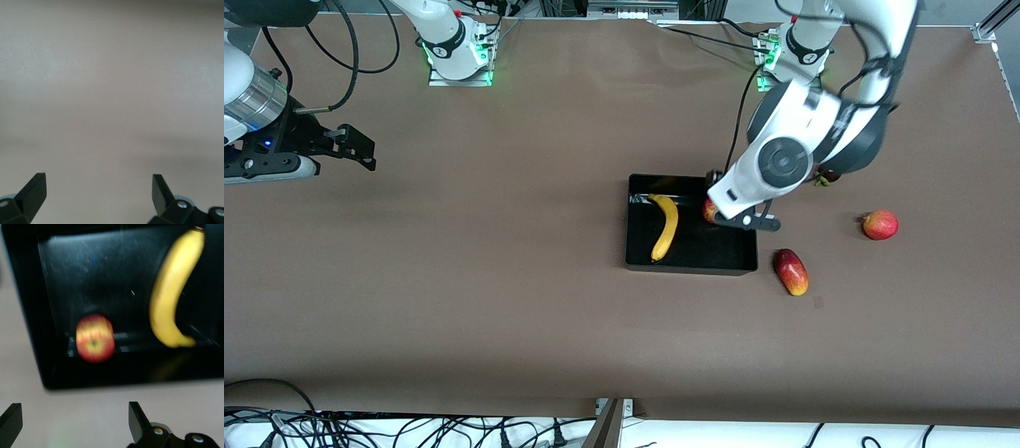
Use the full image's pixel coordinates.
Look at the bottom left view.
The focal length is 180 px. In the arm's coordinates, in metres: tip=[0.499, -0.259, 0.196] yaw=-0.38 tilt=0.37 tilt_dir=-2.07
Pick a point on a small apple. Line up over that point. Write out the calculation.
Small apple: at (95, 339)
Where the gripper would land: (84, 339)
Offset right in the picture ≈ 0.016 m
Offset up in the picture ≈ 0.000 m
Picture right, in the arm's axes = (cos(yaw), sin(yaw)) = (cos(-0.38), sin(-0.38)) = (0.929, -0.371)
Picture up, in the arm's axes = (-sin(yaw), cos(yaw)) = (0.371, 0.929)
Move = offset right * picture right + offset up * picture up = 0.016 * (0.929, -0.371) + 0.000 * (0.371, 0.929) = (0.015, -0.006) m
Target = tip + move = (0.499, -0.259) + (0.015, -0.006) = (0.514, -0.265) m
Length of the move = sqrt(0.015^2 + (-0.006)^2) = 0.016 m
Already lined up (within 0.02 m)? 0.016 < 0.02, so yes
